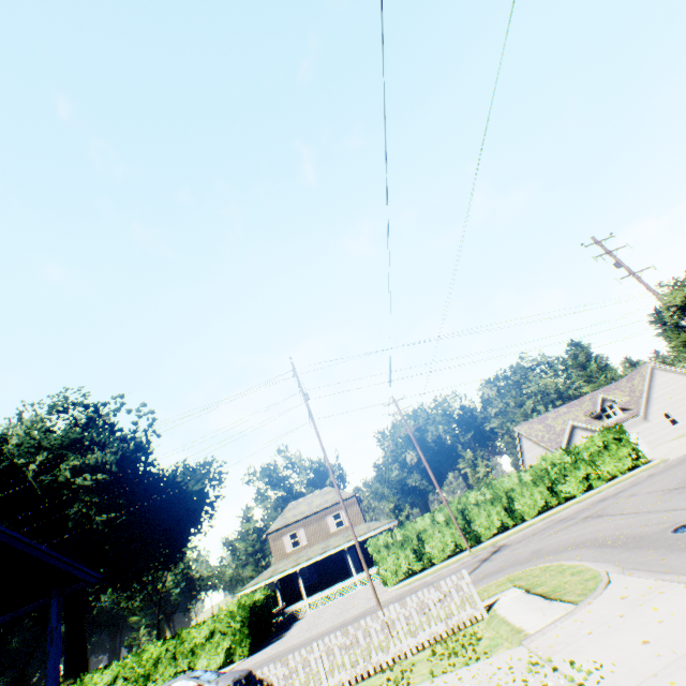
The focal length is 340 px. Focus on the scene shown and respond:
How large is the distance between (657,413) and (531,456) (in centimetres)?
1363

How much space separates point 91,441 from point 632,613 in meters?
57.1

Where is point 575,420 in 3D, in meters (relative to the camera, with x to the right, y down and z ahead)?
(26.94, 9.02, 39.81)

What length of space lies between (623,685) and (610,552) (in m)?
7.53

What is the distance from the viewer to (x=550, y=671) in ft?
20.2

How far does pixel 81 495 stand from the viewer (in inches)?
1610

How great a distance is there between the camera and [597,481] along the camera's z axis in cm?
2556

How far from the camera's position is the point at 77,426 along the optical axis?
4634 centimetres

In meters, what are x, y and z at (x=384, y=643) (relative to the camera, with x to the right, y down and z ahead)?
(1.21, 8.85, 10.09)

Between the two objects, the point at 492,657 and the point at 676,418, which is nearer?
the point at 492,657

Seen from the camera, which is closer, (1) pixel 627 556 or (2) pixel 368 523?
(1) pixel 627 556

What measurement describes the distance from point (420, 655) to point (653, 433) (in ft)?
133

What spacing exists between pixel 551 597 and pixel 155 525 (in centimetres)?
5555

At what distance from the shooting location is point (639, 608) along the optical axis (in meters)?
6.82

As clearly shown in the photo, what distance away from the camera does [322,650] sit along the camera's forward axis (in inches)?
400

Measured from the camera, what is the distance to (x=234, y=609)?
2531 centimetres

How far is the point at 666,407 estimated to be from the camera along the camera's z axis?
37.4m

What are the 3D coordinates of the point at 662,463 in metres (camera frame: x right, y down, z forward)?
(21.45, 8.09, 23.00)

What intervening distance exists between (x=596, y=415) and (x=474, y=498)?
22762 millimetres

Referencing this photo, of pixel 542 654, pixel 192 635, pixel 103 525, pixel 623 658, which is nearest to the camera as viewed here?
pixel 623 658

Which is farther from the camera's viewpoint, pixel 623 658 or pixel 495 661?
pixel 495 661

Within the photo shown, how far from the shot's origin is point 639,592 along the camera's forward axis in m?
7.45

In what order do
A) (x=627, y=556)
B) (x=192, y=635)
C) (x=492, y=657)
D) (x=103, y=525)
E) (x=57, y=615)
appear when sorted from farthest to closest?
(x=103, y=525), (x=192, y=635), (x=627, y=556), (x=57, y=615), (x=492, y=657)
